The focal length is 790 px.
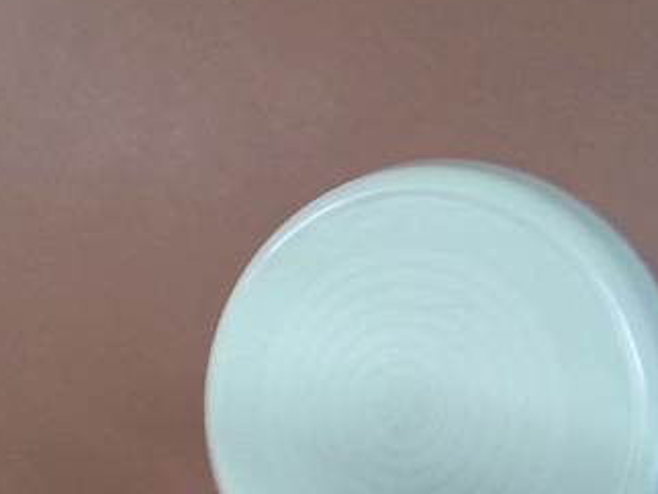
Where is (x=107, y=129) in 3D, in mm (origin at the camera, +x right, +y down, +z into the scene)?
(-104, -54, 375)

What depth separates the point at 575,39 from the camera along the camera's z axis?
28.5 centimetres

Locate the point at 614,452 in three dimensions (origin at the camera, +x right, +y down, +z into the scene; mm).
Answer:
(82, 59, 227)

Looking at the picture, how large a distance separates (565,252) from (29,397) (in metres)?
0.268

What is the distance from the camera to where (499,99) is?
294 millimetres

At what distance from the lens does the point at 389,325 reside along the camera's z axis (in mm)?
266

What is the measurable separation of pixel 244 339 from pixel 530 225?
11.0 cm

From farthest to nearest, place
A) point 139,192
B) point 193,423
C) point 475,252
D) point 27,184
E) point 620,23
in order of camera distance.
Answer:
point 27,184 > point 139,192 > point 193,423 > point 620,23 > point 475,252

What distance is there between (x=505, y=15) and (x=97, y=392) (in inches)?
9.31

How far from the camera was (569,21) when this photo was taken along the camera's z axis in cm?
28.7

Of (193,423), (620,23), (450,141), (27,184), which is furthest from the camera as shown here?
(27,184)

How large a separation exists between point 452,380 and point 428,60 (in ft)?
0.410

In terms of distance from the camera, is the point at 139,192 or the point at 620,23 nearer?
the point at 620,23

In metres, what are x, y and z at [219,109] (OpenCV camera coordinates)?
(-0.047, -0.059, 0.348)

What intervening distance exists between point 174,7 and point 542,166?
18.3cm

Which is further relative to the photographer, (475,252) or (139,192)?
(139,192)

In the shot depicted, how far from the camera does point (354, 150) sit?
1.042 feet

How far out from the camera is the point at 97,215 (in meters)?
0.372

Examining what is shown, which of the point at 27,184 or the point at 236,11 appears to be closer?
the point at 236,11

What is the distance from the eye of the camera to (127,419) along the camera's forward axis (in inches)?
13.82

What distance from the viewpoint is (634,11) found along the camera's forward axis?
278 millimetres

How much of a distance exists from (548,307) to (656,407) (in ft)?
0.137

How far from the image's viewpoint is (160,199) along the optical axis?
1.169 feet
